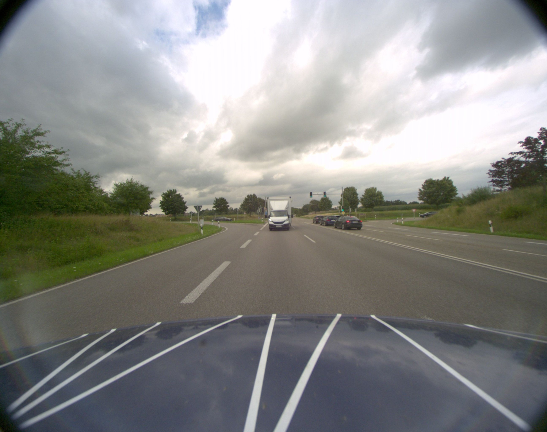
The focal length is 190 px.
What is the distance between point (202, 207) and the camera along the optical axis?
1808 cm

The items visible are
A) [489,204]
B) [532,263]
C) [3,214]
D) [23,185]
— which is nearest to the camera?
[532,263]

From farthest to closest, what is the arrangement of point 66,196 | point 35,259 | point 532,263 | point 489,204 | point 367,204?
point 367,204, point 489,204, point 66,196, point 35,259, point 532,263

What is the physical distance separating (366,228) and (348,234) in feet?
27.6

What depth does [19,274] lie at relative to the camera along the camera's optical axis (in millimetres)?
6714

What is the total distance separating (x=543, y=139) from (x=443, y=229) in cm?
1106

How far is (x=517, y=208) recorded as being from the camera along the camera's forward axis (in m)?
16.9

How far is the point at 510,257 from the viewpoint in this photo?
7.16 metres

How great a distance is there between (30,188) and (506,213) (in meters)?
34.8

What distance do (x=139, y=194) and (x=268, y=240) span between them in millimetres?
27340

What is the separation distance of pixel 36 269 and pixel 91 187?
68.0ft

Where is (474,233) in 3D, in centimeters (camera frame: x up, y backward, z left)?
(-127, -1557, -1625)

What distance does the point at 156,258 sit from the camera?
8.61m

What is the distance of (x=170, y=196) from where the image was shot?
2542 inches

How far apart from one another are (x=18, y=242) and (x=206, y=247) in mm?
8235

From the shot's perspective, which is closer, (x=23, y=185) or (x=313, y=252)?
(x=313, y=252)

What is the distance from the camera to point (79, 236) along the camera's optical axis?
36.6 feet

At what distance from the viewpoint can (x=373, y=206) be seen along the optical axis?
231 ft

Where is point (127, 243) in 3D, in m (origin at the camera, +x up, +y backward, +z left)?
(-1.57, -11.64, 8.92)

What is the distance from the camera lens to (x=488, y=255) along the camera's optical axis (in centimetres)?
746

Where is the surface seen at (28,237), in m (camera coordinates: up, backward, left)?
(-0.95, -9.36, 11.97)

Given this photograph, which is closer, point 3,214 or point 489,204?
point 3,214

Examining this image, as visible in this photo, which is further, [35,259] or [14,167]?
[14,167]
